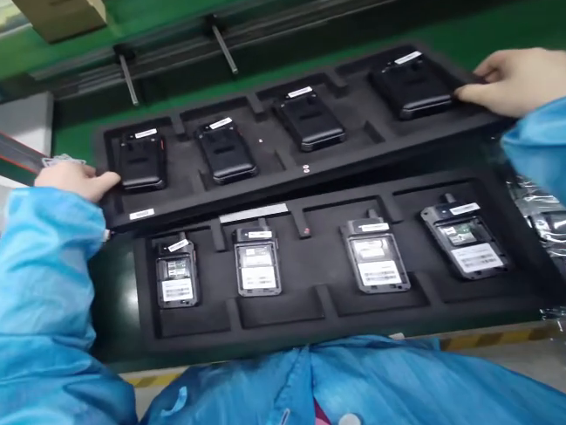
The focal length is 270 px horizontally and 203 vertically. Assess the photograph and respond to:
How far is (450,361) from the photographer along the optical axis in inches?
9.91

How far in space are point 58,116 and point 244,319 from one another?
86.7 centimetres

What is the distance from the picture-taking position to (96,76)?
638 mm

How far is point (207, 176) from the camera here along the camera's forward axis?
0.35 meters

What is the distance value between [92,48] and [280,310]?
1050 mm

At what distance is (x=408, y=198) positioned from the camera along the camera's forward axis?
394 mm

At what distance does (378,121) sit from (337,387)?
0.36m

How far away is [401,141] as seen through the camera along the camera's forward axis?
330 mm

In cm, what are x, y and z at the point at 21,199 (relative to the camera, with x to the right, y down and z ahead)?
(-25.6, -1.8, 23.0)

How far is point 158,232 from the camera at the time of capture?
0.37 m

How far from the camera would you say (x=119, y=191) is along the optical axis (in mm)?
324

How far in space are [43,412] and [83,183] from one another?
0.27 m

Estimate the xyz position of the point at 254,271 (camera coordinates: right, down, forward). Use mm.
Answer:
(-40, 104, 357)

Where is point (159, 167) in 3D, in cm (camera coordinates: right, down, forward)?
(-16.3, -7.8, 34.0)

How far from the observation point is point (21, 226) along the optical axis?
0.734ft

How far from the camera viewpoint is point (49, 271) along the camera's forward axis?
0.23 metres
